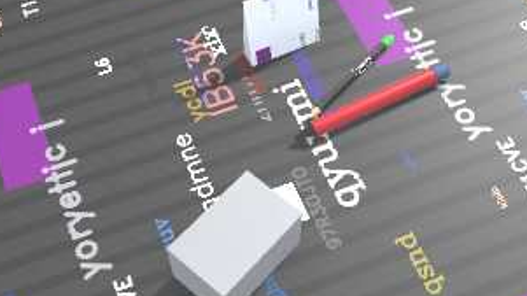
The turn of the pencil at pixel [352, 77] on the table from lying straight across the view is 49°.
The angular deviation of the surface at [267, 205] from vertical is 90°.
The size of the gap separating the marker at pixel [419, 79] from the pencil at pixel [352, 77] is 0.5 centimeters.
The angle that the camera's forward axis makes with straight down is 31°.
